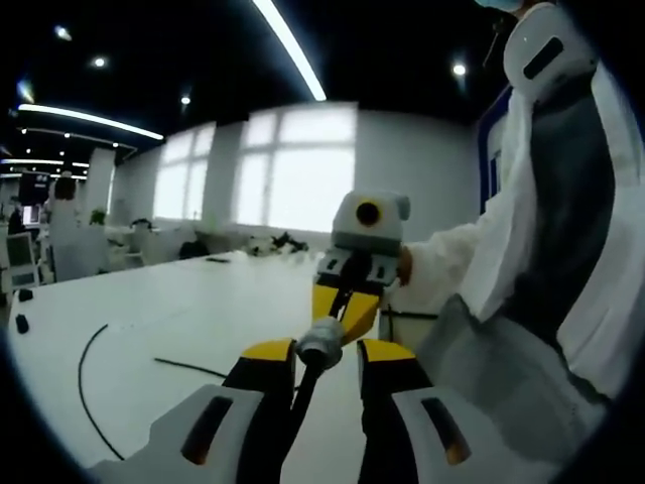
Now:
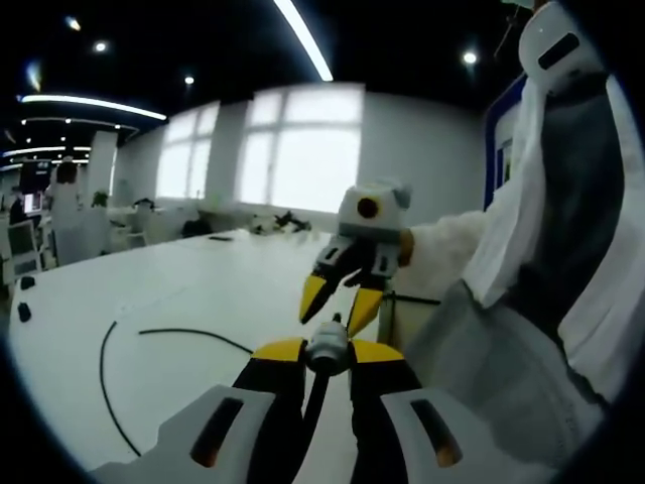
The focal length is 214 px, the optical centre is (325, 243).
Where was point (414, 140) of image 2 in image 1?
[408, 157]
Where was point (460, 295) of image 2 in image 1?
[456, 311]
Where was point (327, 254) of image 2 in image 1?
moved
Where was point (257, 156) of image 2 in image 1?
[253, 177]
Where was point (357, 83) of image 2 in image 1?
[350, 101]
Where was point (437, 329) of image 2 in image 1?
[435, 345]
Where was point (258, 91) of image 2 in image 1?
[253, 111]
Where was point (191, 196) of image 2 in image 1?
[189, 217]
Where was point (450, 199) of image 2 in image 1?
[446, 213]
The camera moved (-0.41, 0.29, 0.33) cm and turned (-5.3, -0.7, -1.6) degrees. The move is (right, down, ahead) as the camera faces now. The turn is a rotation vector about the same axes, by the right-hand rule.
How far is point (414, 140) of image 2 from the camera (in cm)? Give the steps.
Match in image 1: (408, 157)
Lens distortion: too large to triangulate
Estimated depth ~ 206.1 cm
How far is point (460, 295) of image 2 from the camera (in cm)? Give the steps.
Match in image 1: (456, 311)
Lens distortion: too large to triangulate
Estimated depth ~ 24.7 cm
